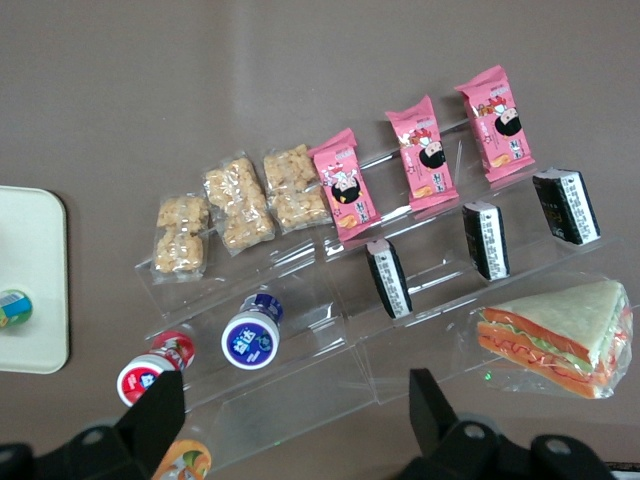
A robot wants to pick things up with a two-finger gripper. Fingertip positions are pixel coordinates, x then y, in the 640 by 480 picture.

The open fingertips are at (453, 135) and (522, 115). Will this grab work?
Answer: Yes

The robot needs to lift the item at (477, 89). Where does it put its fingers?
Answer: [[456, 146], [526, 123]]

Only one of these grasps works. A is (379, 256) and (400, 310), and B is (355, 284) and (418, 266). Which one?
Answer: B

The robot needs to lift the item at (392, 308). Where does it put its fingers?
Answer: [[364, 283], [409, 267]]

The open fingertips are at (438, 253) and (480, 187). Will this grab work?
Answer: No

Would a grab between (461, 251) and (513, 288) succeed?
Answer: No

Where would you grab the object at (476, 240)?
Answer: [[458, 268], [505, 206]]

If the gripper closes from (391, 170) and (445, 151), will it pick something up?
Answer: Yes

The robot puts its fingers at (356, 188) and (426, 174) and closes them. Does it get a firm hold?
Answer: No

